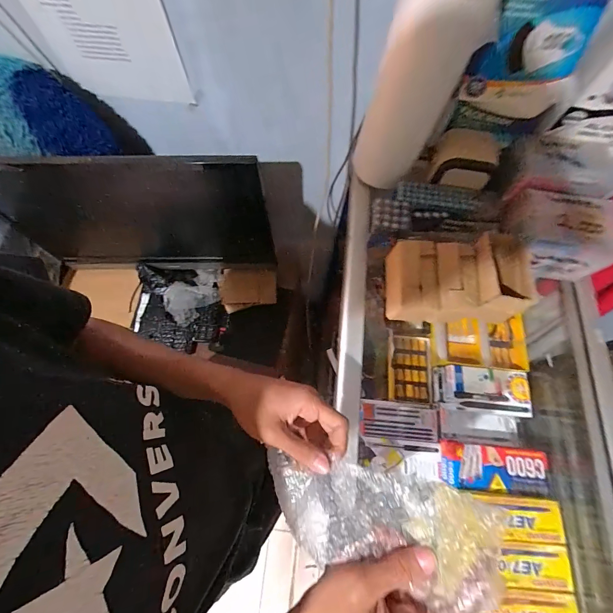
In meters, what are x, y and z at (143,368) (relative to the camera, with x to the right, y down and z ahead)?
(-0.183, 0.070, 0.359)

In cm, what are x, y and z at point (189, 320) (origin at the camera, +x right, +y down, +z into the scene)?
(-29.2, 3.5, 80.3)

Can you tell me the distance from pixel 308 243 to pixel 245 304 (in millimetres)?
254

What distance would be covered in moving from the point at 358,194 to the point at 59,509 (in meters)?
0.517

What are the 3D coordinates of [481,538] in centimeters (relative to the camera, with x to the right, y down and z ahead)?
(13.4, 17.8, 24.6)

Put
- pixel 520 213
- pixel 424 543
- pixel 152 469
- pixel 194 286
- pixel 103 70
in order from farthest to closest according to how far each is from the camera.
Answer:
pixel 194 286 > pixel 103 70 > pixel 520 213 > pixel 152 469 > pixel 424 543

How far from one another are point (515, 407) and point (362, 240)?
0.413 meters

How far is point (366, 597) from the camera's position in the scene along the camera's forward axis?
248 millimetres

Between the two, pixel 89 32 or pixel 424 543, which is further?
pixel 89 32

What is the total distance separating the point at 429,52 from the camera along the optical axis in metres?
0.359

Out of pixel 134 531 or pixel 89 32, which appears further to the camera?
pixel 89 32

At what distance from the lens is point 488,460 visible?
0.529m

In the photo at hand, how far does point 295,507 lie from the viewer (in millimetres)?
316

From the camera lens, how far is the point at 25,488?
7.73 inches

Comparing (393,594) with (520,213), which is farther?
(520,213)

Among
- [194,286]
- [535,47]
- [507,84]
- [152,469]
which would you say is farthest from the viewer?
[194,286]

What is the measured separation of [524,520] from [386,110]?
2.061ft

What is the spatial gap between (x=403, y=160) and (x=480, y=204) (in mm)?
136

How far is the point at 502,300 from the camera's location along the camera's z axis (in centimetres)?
40.5

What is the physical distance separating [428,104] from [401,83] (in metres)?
0.052

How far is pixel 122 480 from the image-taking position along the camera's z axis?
0.272 meters

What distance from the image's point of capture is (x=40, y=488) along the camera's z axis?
204 millimetres

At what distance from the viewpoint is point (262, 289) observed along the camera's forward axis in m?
0.863
